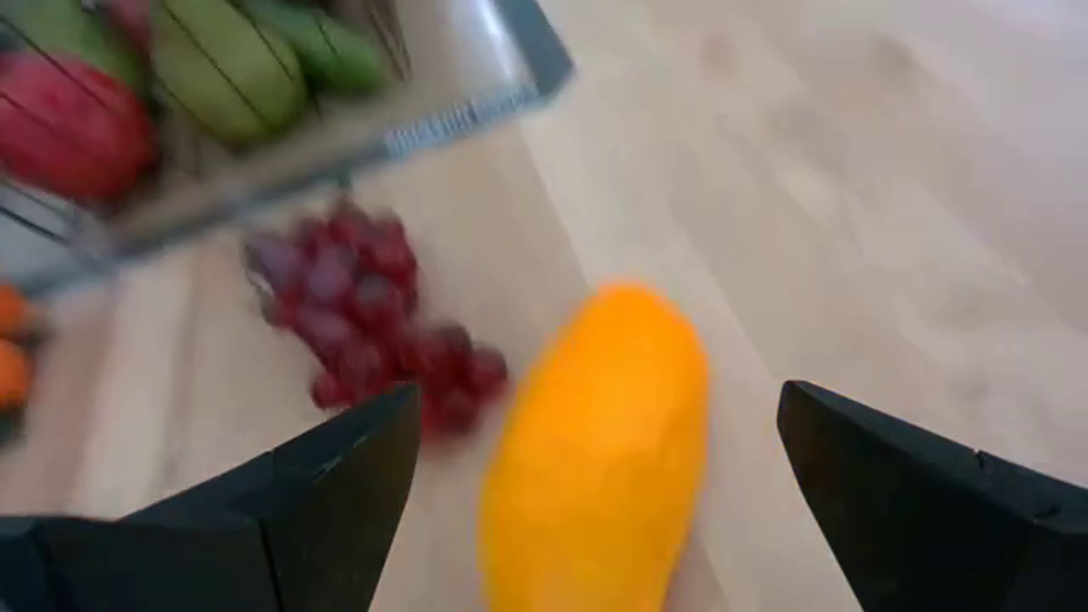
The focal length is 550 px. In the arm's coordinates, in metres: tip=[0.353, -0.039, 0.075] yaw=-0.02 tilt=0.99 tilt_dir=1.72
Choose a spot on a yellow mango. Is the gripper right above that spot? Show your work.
Yellow mango: at (594, 451)
Where the gripper would land: (621, 457)
Gap right in the image ≈ -0.007 m
Gap up in the image ≈ 0.002 m
Image right, in the arm's axes = (cos(yaw), sin(yaw)) = (cos(-0.02), sin(-0.02)) = (1.000, -0.020)
Image up, in the arm's axes = (-sin(yaw), cos(yaw)) = (0.020, 1.000)
Move = gap right * image right + gap up * image up = -0.007 * (1.000, -0.020) + 0.002 * (0.020, 1.000) = (-0.007, 0.002) m
New position = tip + move = (0.353, -0.039) + (-0.007, 0.002) = (0.346, -0.037) m
Length of the move = sqrt((-0.007)^2 + 0.002^2) = 0.007 m
Lined up (within 0.02 m)? 0.007 < 0.02, so yes
